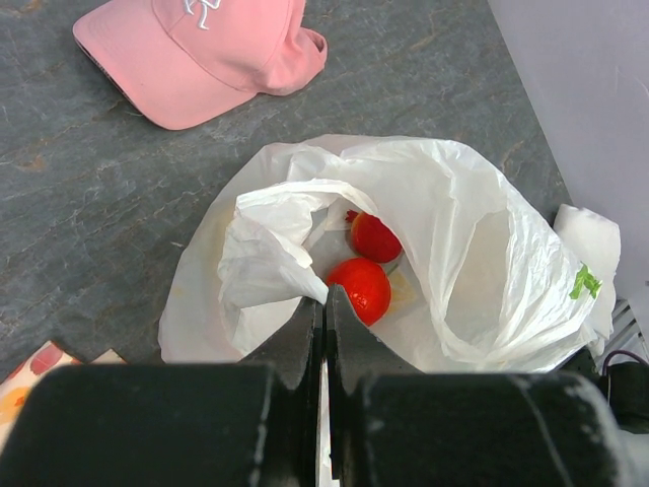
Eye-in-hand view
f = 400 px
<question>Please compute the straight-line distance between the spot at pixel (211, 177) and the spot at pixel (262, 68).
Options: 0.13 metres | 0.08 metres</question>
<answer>0.13 metres</answer>
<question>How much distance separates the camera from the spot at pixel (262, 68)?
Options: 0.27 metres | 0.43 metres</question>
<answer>0.43 metres</answer>
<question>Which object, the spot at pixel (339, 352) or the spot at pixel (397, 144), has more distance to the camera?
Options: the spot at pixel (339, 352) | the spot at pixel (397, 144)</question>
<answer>the spot at pixel (397, 144)</answer>
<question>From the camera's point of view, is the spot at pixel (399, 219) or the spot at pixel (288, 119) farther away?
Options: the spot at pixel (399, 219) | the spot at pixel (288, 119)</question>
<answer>the spot at pixel (288, 119)</answer>
